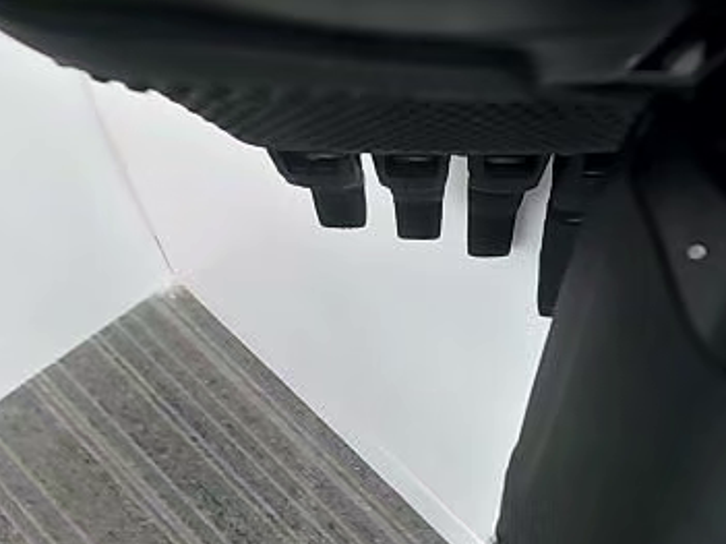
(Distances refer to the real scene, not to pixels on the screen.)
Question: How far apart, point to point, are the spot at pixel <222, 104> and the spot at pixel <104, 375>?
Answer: roughly 63.6 cm

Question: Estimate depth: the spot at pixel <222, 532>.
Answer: roughly 57.3 cm

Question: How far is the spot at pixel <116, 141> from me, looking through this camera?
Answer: roughly 50.6 cm

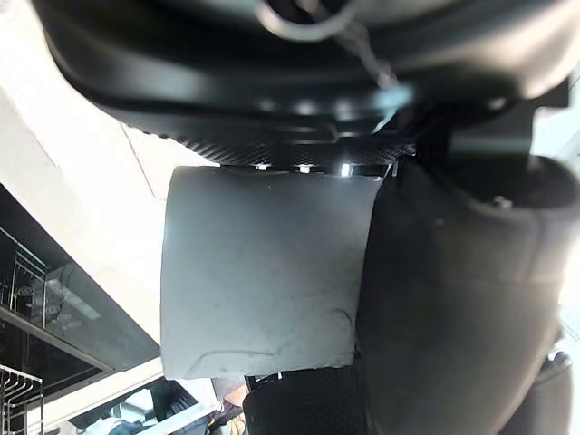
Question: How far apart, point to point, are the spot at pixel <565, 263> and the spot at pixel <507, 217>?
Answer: roughly 1.3 cm

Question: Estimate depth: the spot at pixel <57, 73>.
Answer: roughly 24.6 cm

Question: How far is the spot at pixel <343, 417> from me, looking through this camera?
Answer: roughly 7.4 cm

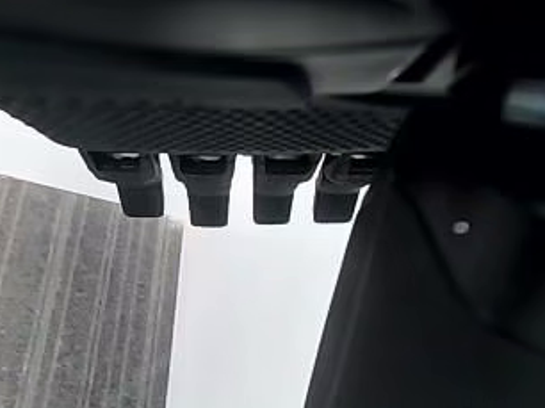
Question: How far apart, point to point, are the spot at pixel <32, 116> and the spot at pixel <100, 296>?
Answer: roughly 61.6 cm

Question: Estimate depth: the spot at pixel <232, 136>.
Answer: roughly 7.7 cm

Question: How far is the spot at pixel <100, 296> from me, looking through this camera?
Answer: roughly 64.6 cm

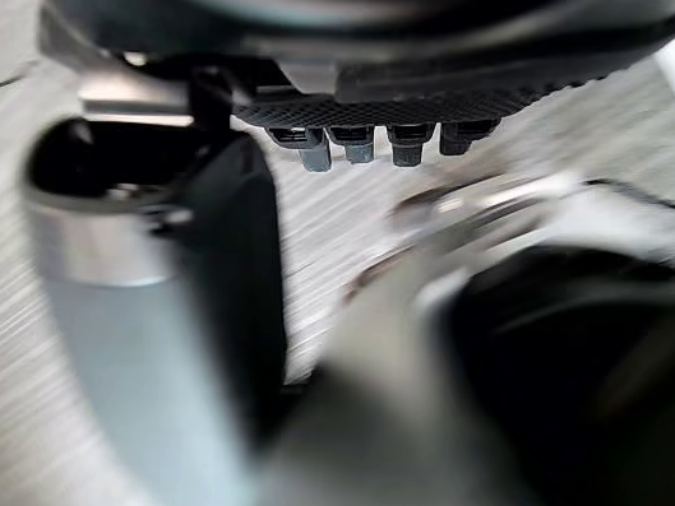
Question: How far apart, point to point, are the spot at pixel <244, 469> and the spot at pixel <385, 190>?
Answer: roughly 57.4 cm

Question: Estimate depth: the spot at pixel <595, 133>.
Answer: roughly 55.8 cm

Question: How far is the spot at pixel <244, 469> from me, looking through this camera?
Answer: roughly 6.6 cm

